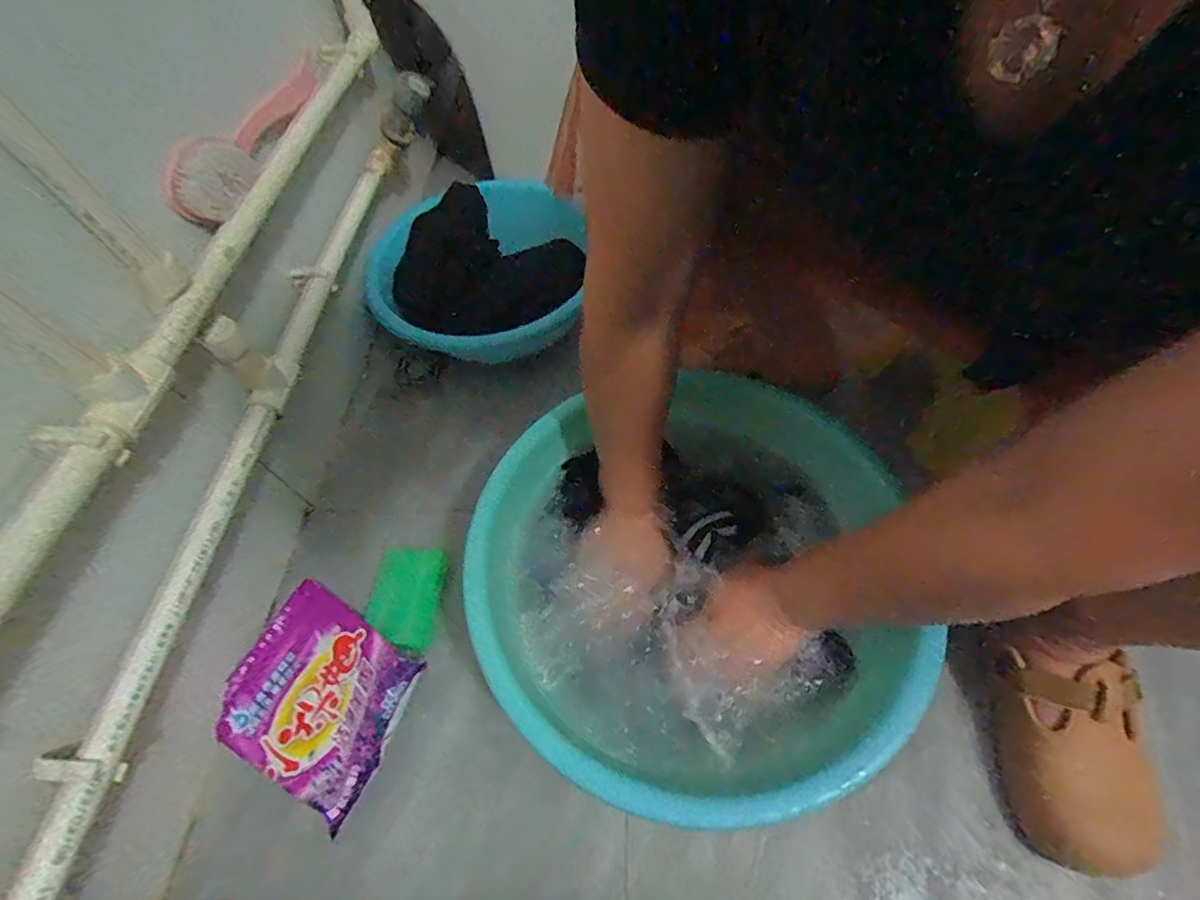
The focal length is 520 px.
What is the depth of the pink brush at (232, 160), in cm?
53.3
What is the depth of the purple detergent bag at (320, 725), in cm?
52.0
